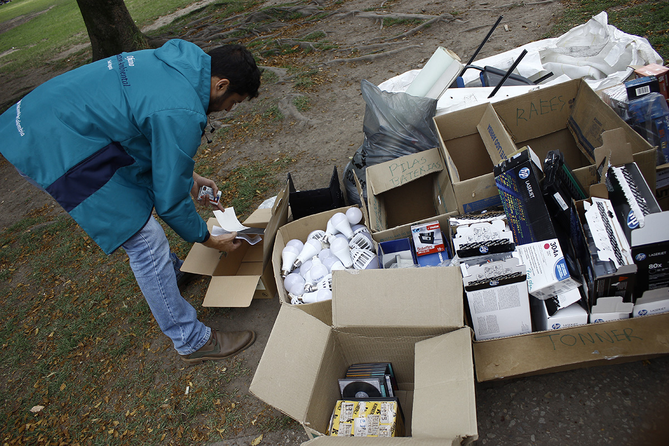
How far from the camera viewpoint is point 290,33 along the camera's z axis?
289 inches

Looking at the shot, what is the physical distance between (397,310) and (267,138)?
10.8 feet

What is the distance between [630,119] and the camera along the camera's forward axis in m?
2.06

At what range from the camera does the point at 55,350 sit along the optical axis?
2773mm

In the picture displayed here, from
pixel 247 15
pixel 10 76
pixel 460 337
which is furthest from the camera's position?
pixel 10 76

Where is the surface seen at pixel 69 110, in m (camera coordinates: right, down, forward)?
(-1.11, -0.47, 1.69)

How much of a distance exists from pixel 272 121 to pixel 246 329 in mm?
2921

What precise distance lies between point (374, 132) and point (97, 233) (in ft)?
5.67

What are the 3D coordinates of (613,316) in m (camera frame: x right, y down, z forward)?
(1.07, 0.36, 1.54)

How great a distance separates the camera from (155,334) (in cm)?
267

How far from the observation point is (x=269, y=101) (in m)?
5.18

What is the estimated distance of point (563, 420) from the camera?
1622 millimetres

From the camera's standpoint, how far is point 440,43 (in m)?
5.42

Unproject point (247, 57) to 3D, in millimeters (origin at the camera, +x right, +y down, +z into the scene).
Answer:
(-409, -774, 1887)

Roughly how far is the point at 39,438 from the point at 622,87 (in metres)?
3.74

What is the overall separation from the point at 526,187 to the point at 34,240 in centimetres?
442

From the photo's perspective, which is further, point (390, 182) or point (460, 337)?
point (390, 182)

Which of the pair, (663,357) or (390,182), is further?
(390,182)

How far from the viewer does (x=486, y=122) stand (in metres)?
2.35

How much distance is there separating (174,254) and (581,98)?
2.75m

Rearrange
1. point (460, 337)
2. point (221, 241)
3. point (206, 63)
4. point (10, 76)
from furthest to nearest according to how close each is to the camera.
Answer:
point (10, 76) → point (221, 241) → point (206, 63) → point (460, 337)

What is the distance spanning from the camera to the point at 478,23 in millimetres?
5559

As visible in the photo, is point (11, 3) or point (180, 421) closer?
point (180, 421)
